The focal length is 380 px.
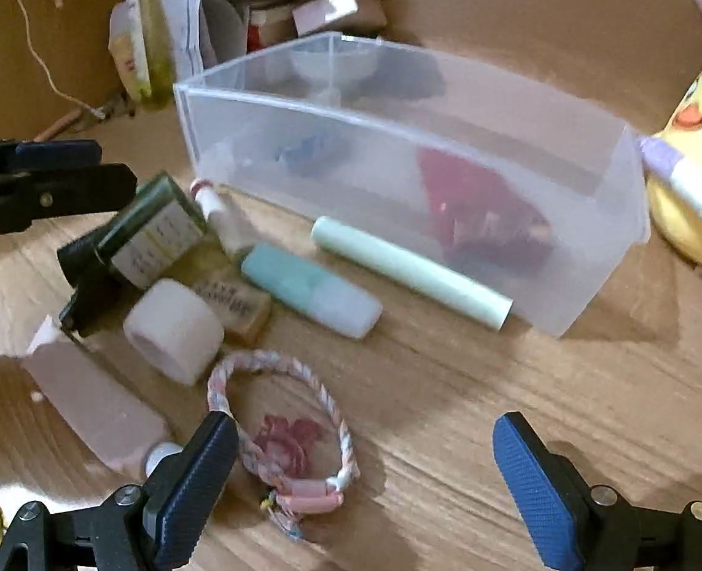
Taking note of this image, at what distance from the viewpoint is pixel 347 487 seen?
0.121 meters

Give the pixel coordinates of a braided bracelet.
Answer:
(284, 433)

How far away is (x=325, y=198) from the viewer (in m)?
0.200

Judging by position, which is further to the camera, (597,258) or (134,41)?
(134,41)

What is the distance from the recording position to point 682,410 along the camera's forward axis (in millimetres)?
134

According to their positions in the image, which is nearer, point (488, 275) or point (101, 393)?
point (101, 393)

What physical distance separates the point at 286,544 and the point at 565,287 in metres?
0.151

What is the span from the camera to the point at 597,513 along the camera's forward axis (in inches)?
2.22

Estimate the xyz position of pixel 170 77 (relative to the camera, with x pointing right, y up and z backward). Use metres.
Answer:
(-0.212, 0.248, -0.363)

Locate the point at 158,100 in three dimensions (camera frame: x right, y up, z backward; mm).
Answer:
(-228, 224, -372)

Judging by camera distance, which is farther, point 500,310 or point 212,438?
point 500,310

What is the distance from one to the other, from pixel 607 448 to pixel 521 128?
22.7 centimetres

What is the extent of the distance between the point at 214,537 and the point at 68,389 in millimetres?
93

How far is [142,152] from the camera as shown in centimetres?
29.9

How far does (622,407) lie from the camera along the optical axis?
139 millimetres

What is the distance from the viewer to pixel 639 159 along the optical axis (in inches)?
5.99

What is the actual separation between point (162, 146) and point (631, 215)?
0.354 meters

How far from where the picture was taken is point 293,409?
0.143m
